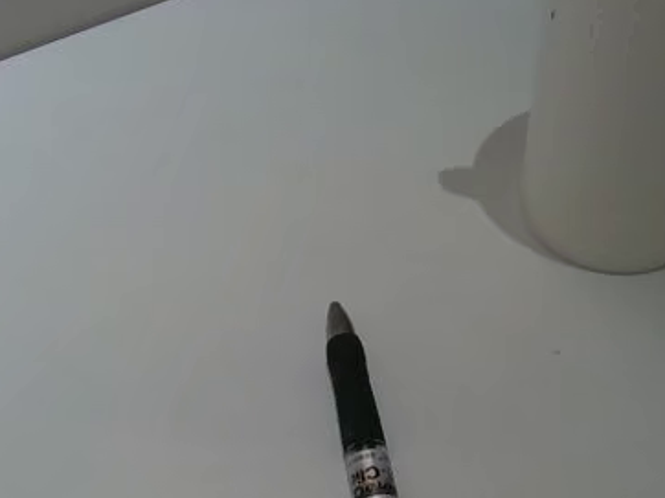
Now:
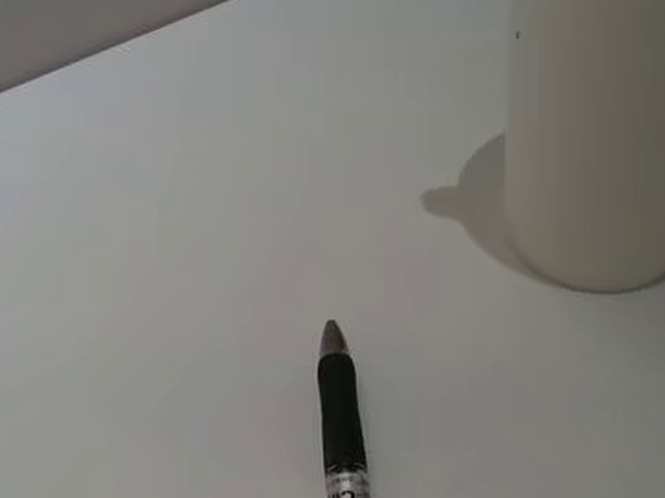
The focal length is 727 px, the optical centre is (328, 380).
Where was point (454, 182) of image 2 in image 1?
[470, 162]
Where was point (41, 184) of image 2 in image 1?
[46, 155]
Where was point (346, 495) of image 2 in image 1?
[370, 471]
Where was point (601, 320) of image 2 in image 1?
[617, 302]
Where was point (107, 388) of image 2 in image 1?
[120, 362]
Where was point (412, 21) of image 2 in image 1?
[422, 0]
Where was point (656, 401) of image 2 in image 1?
out of view
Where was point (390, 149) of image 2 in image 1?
[403, 128]
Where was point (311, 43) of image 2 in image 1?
[320, 20]
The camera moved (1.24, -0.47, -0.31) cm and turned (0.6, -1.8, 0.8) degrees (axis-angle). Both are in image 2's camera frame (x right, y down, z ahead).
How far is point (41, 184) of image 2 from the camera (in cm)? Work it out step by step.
Match in image 1: (46, 155)
Lens distortion: small
Corrected for the turn = (46, 155) rotated by (-0.6, 1.8, -0.8) degrees = (70, 170)
Parallax in x = 70 − 41 = 29 px
Pixels from centre = 70 − 328 = -258 px
Depth = (focal length × move right − pixels from centre × move ahead) ÷ parallax = (727 × 1.24 − (-258) × (-0.31)) ÷ 29 = (901.48 − 79.98) ÷ 29 = 821.5 ÷ 29 = 28.3 cm
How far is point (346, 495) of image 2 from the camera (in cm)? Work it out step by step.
Match in image 1: (370, 471)
Lens distortion: small
Corrected for the turn = (370, 471) rotated by (-0.6, 1.8, -0.8) degrees = (394, 478)
Parallax in x = 394 − 346 = 48 px
Pixels from centre = 394 − 328 = 66 px
Depth = (focal length × move right − pixels from centre × move ahead) ÷ parallax = (727 × 1.24 − 66 × (-0.31)) ÷ 48 = (901.48 − (-20.46)) ÷ 48 = 921.94 ÷ 48 = 19.2 cm
